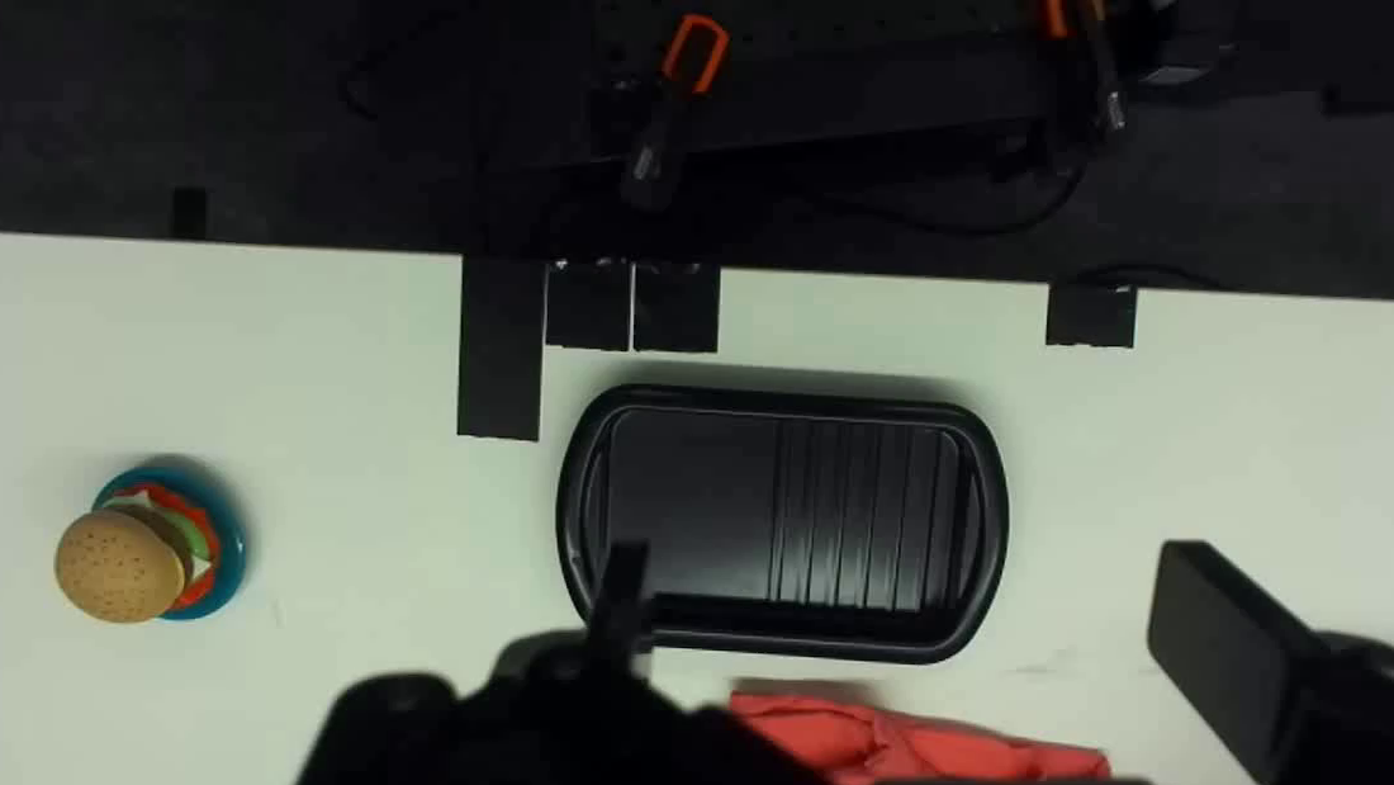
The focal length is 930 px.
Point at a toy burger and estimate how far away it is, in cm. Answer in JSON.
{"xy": [151, 553], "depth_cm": 52.2}
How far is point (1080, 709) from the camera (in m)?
0.578
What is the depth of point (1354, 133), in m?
1.226
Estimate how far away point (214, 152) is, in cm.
128.5
